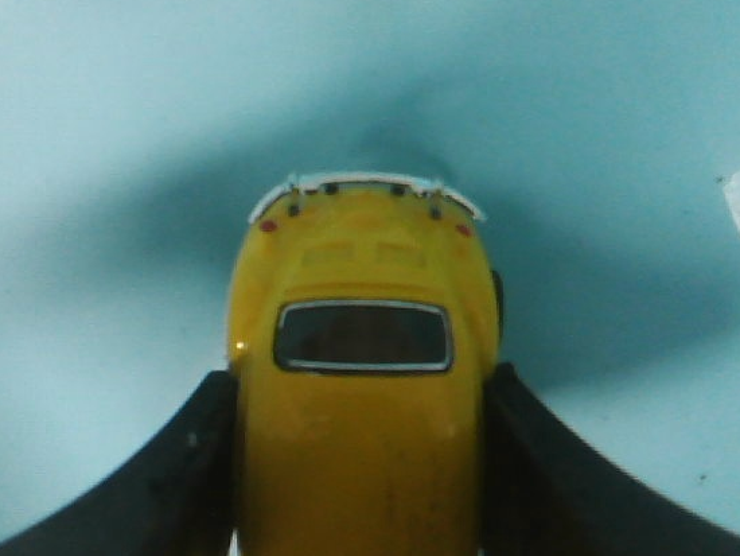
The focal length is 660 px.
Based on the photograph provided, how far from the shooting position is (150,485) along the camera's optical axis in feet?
0.249

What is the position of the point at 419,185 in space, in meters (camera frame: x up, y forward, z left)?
(0.017, 0.120, -0.009)

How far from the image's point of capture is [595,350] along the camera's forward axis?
135 millimetres

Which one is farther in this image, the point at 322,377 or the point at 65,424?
the point at 65,424

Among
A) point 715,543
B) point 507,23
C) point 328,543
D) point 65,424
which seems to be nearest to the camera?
point 715,543

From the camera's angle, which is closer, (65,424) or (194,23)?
(194,23)

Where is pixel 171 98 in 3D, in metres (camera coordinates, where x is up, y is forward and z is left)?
(0.036, 0.131, 0.039)

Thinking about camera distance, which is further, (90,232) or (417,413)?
(90,232)

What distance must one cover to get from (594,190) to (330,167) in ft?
0.168

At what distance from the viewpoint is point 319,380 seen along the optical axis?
0.304ft

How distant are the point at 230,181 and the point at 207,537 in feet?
0.242

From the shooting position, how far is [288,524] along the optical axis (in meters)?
0.091

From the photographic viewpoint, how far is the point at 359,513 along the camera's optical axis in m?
0.091

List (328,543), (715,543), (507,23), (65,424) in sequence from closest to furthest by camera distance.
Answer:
1. (715,543)
2. (328,543)
3. (507,23)
4. (65,424)

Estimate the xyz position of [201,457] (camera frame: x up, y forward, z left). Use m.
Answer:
(-0.022, 0.083, 0.021)

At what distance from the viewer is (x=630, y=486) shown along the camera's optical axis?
77mm

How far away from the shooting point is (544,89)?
0.125m

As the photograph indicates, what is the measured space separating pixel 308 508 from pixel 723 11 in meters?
0.110

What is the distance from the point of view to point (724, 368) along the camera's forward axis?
0.134m

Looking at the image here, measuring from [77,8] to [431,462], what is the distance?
108 millimetres

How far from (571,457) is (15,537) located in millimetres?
62

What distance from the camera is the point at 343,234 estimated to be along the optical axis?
10.4 cm

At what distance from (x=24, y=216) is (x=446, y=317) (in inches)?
3.72
